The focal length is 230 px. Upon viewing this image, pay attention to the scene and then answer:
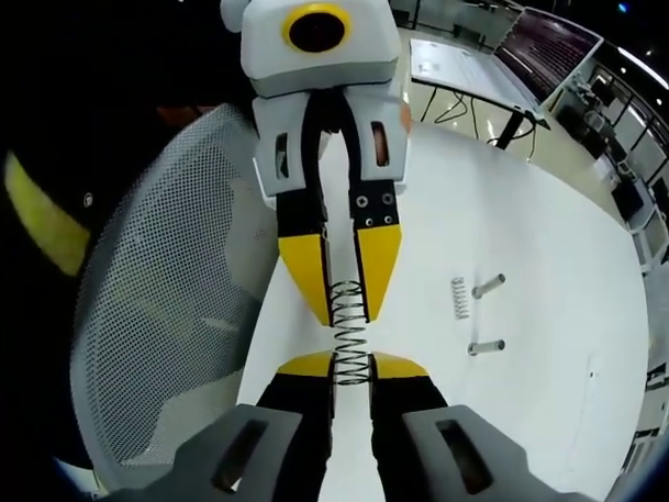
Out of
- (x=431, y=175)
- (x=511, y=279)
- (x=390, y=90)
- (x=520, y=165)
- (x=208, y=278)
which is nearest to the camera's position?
(x=390, y=90)

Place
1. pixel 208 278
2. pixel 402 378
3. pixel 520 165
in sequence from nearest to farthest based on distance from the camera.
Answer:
pixel 402 378
pixel 208 278
pixel 520 165

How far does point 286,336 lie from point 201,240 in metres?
0.140

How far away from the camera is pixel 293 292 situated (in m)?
0.269

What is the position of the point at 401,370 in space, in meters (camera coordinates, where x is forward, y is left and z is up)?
(0.086, -0.028, -0.050)

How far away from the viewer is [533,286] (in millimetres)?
261

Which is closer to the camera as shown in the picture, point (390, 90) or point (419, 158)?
point (390, 90)

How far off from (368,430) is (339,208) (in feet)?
0.934

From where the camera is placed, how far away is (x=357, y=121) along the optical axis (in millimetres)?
109

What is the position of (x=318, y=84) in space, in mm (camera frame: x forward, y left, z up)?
(100, 10, 88)

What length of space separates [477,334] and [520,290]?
108mm

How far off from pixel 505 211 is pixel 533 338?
22.1cm

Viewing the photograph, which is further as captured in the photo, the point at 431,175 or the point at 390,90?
the point at 431,175

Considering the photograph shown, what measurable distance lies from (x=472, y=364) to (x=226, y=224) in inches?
13.17

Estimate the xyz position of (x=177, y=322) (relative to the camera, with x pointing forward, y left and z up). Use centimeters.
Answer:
(19.2, 16.3, -7.2)

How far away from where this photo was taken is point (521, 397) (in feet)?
0.624

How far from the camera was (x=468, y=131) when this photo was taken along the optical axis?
1442mm

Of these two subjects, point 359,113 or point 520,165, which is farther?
point 520,165

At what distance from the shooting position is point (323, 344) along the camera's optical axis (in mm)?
242

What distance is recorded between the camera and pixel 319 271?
0.358ft

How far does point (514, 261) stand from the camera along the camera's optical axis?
0.918 ft

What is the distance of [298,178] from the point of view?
11.1 cm

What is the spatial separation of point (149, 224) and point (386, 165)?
204 millimetres
